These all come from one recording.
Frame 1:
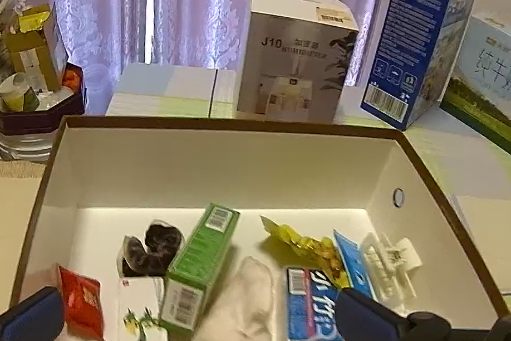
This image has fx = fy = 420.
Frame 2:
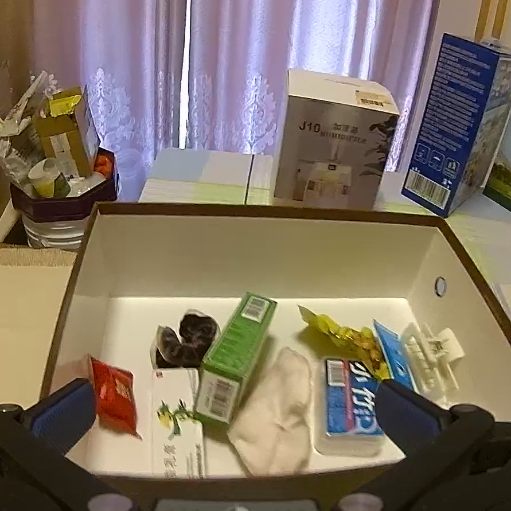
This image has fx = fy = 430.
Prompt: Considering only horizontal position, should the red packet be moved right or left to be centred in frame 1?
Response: right

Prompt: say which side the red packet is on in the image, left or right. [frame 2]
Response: left

